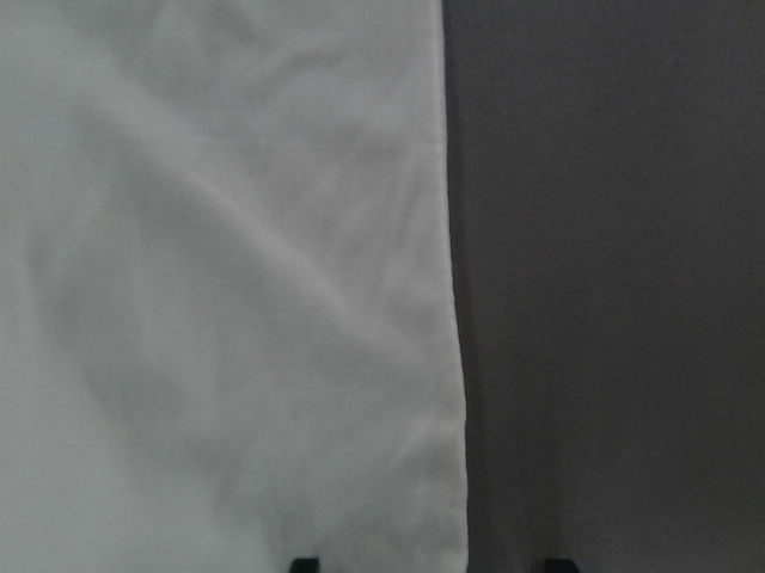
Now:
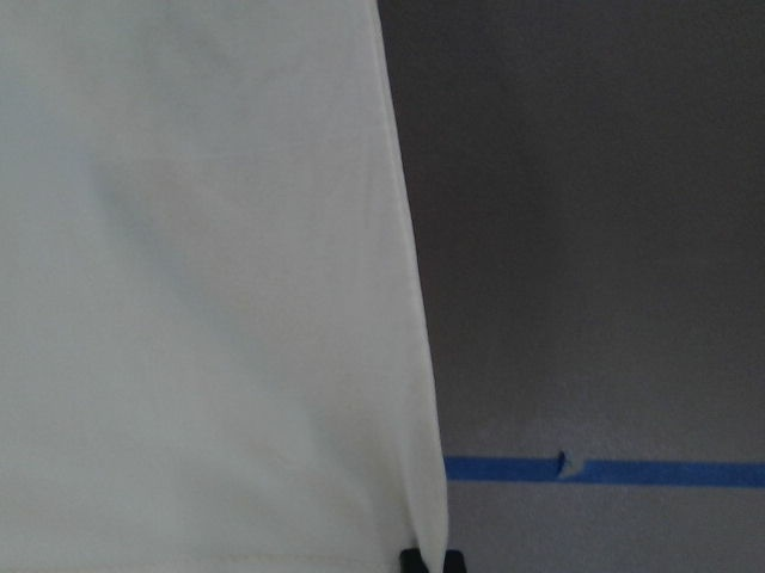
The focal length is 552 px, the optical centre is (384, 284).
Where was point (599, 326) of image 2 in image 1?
out of view
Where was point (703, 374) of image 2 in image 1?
out of view
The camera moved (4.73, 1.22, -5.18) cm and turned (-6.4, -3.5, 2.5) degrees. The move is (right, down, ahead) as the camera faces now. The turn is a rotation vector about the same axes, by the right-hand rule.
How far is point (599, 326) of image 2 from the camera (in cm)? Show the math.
Match in image 1: out of view, so can't triangulate
Depth ≈ 19.3 cm
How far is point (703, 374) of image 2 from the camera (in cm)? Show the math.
Match in image 1: out of view, so can't triangulate
Depth ≈ 19.6 cm
